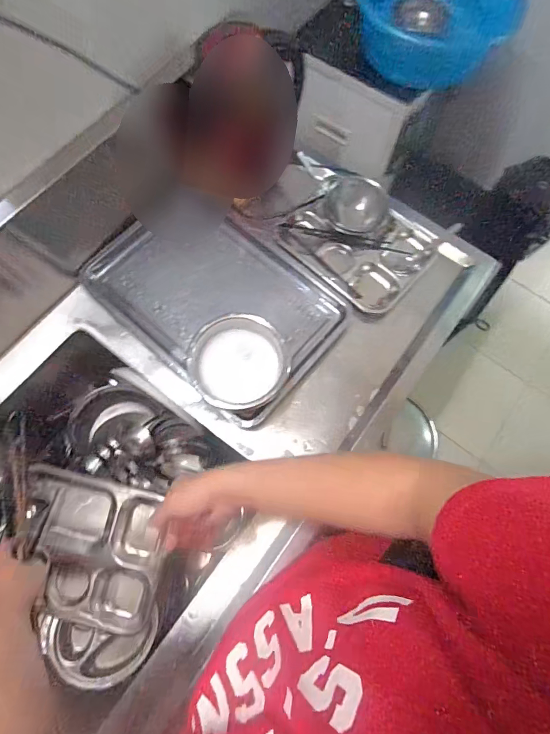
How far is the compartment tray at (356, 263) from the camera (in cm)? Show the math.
Edges: (302, 210), (404, 294)
Actual span ≈ 28.0 cm
Apparent span = √((404 - 302)² + (294 - 210)²) = 132 px
Focal length ≈ 390 px
Depth = focal length · actual span / apparent span = 390 · 28.0 / 132 = 82.7 cm
